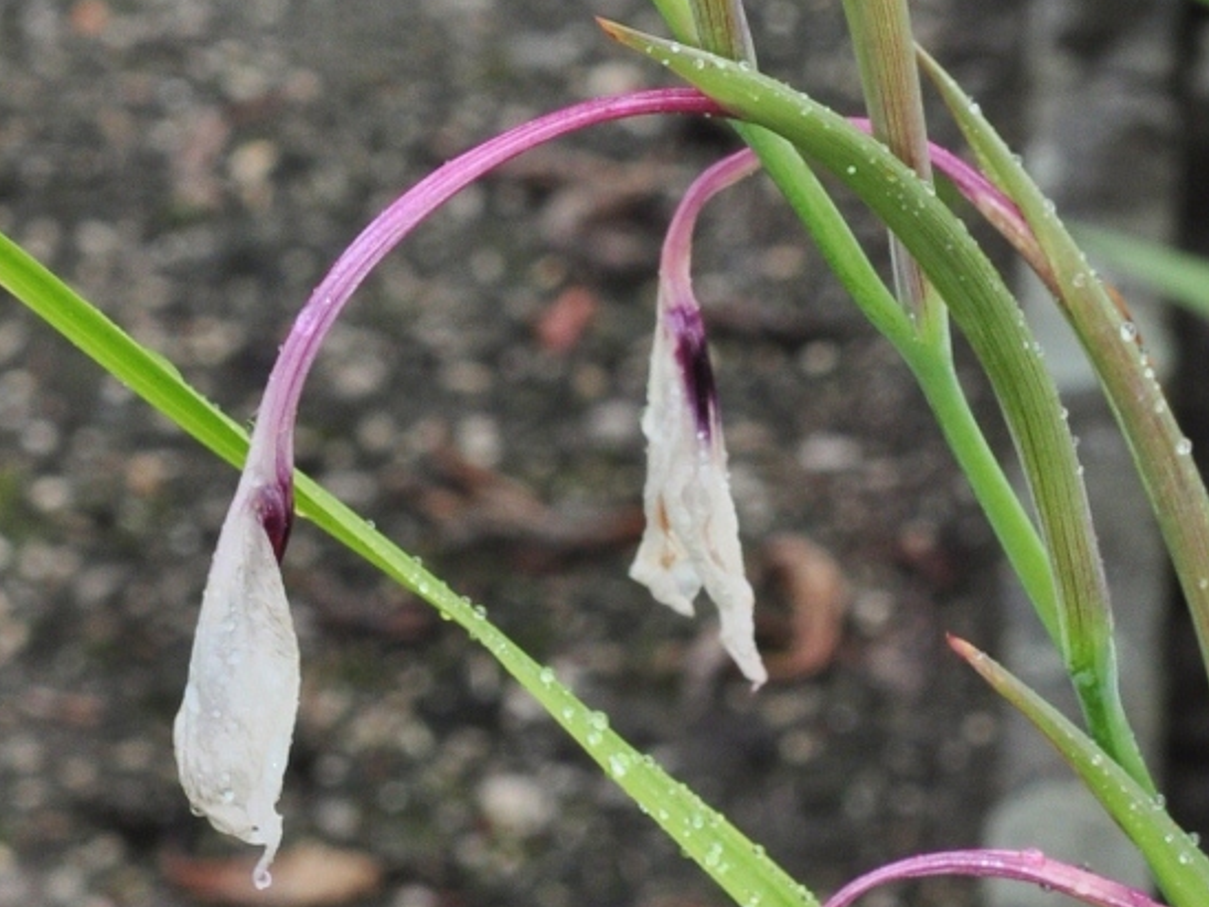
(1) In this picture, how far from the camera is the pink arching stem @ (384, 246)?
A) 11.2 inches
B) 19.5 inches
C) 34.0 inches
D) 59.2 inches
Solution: B
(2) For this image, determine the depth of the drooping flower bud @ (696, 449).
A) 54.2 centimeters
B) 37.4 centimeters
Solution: A
